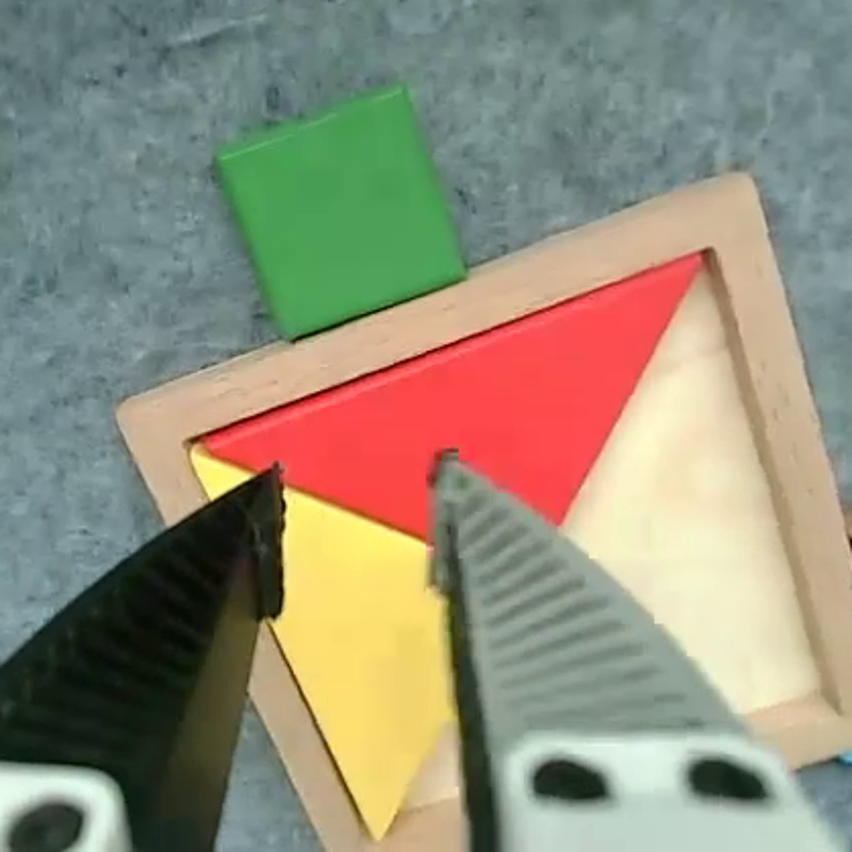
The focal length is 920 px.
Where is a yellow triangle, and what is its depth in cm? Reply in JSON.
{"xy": [361, 622], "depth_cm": 18.6}
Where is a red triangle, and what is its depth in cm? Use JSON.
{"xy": [524, 394], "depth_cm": 17.0}
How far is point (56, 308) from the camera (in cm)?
18.0
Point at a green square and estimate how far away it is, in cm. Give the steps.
Location: (335, 190)
Opposite edges: (308, 118), (375, 308)
Apparent size = √((375 − 308)² + (308 − 118)²) = 201 px
Physical size ≈ 3.6 cm
Distance from the camera = focal length × physical size / apparent size = 920 × 3.6 / 201 = 16.5 cm
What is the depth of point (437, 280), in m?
0.166
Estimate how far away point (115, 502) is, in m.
0.191
